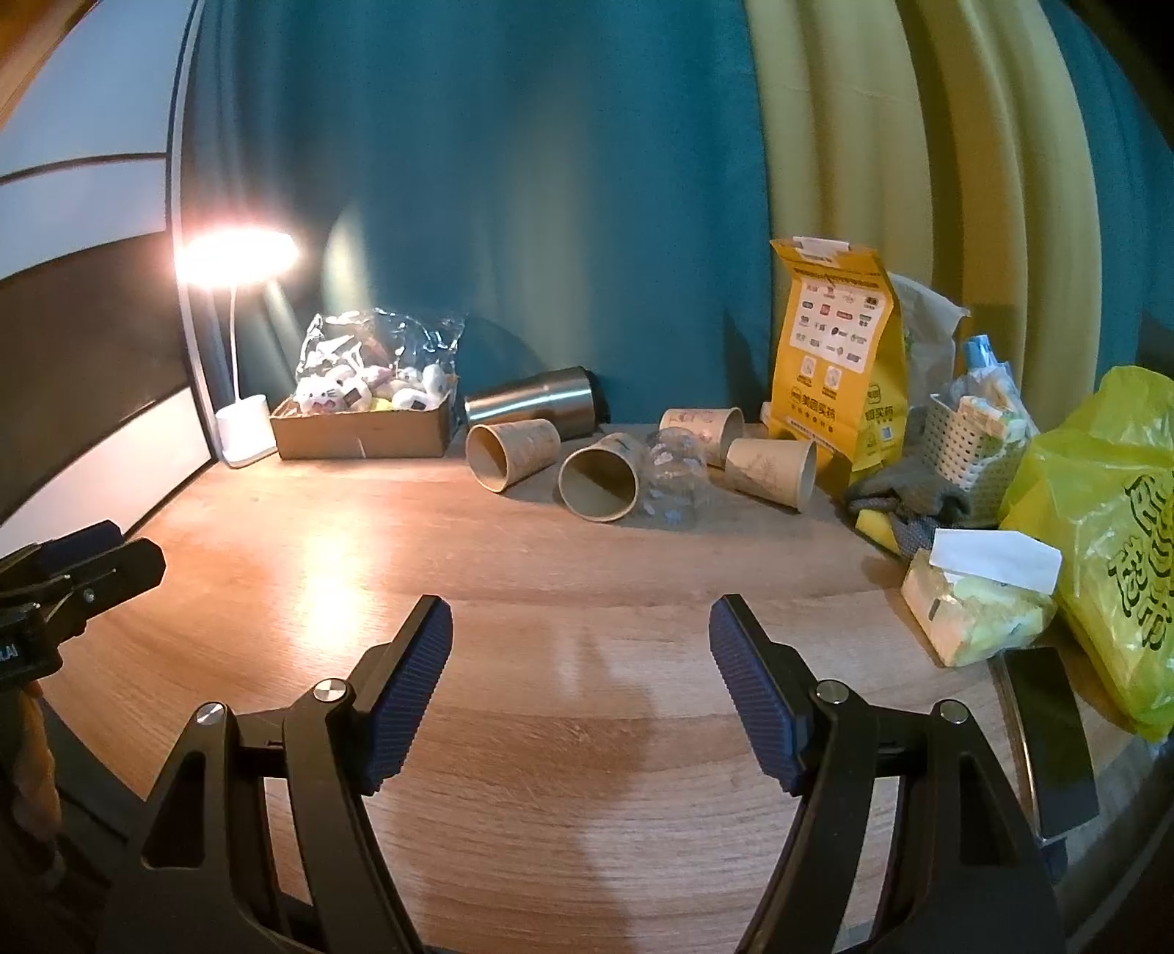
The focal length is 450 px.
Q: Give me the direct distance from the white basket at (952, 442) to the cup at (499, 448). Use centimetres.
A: 47.9
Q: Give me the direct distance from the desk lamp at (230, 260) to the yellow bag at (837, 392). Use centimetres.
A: 72.4
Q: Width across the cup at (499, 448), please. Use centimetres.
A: 6.1
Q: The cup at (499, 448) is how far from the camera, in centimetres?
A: 48.0
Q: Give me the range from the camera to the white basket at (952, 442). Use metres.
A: 0.337
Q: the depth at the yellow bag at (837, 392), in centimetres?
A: 38.5
